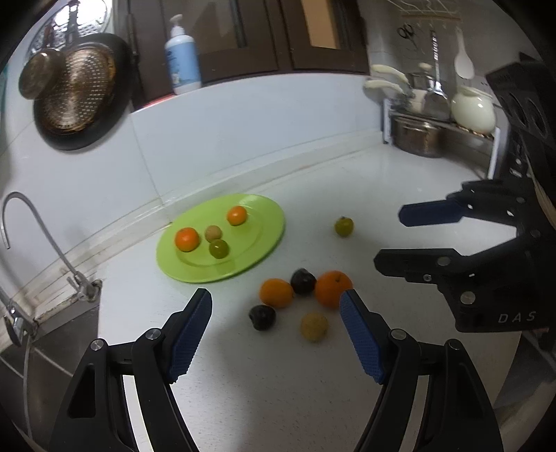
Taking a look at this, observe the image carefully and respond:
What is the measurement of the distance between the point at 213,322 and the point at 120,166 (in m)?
0.34

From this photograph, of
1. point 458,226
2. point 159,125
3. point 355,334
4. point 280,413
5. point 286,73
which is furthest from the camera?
point 286,73

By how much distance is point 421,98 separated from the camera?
0.44 metres

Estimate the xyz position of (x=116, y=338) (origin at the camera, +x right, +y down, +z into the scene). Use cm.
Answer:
(-22.3, 14.3, 21.2)

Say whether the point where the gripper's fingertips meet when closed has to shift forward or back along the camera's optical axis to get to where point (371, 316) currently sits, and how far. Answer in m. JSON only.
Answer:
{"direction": "back", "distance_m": 0.046}

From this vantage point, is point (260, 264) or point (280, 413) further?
point (260, 264)

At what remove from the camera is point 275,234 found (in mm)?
303

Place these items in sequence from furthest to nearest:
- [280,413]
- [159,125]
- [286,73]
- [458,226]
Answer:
[286,73], [159,125], [458,226], [280,413]

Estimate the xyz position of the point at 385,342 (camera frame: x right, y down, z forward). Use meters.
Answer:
(0.042, 0.041, 0.068)

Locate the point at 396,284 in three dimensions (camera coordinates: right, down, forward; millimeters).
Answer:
(144, 59, 223)

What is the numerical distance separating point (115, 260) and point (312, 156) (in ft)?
1.73

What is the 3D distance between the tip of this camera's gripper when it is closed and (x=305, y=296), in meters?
0.12

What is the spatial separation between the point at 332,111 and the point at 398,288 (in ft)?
1.61

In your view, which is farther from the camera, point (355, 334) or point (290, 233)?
point (290, 233)

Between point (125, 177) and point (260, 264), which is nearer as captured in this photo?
point (260, 264)

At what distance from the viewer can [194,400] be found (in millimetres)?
152

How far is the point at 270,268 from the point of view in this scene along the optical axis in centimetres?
28.0

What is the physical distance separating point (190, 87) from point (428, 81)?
688mm

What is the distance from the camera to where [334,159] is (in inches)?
21.89

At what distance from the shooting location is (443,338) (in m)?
0.15

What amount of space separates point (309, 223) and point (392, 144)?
1.805 feet

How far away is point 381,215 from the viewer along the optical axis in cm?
33.1

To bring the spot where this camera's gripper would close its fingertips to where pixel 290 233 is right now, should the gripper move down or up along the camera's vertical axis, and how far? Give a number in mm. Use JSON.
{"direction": "up", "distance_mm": 38}

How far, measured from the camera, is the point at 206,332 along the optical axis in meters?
0.22

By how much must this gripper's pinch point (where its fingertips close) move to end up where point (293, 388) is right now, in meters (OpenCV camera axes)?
(0.016, 0.103, 0.027)

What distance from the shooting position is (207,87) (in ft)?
1.08

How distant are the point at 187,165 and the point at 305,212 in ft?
0.83
